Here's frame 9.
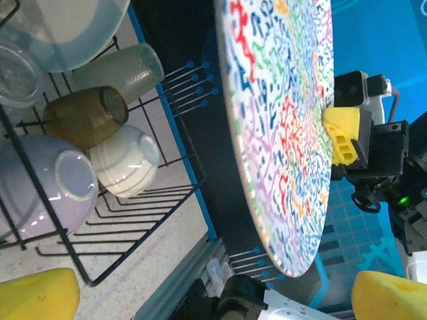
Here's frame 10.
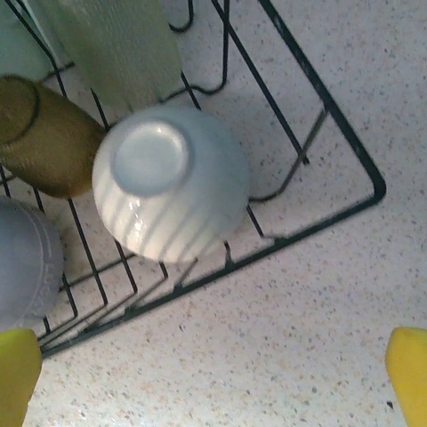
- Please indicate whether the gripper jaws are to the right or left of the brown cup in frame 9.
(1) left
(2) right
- (2)
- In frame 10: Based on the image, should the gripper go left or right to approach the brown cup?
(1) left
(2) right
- (1)
